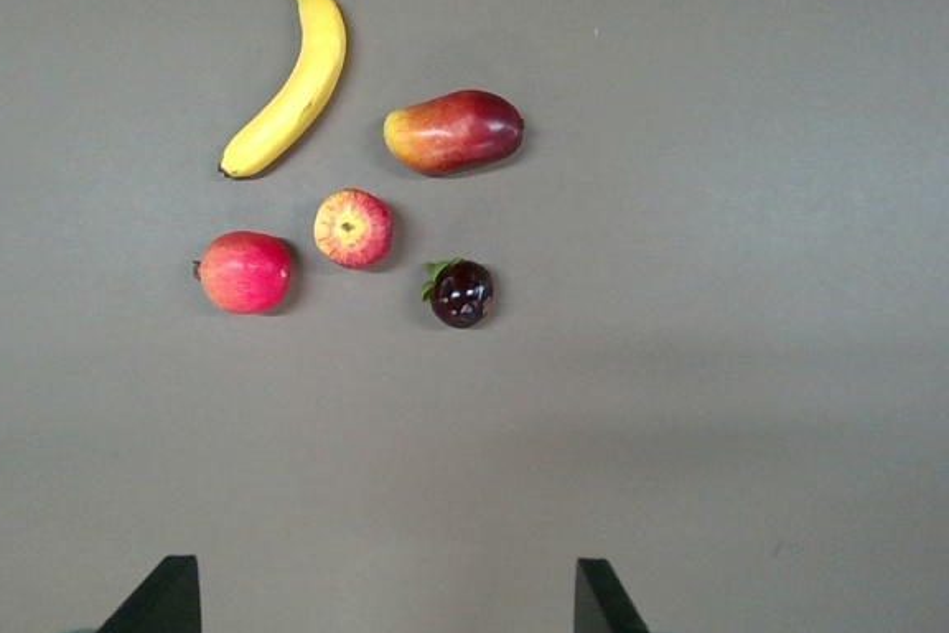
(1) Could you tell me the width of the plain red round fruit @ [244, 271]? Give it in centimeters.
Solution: About 8.3 centimeters across.
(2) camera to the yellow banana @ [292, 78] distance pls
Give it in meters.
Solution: The camera is 0.565 meters from the yellow banana @ [292, 78].
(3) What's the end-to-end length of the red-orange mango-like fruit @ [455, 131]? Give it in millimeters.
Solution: 117 millimeters.
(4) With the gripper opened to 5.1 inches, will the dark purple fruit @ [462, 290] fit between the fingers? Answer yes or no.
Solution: yes
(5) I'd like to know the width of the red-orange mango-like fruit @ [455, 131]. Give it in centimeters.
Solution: Approximately 6.3 centimeters.
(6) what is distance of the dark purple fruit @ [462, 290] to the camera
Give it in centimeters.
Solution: Depth: 56.5 centimeters.
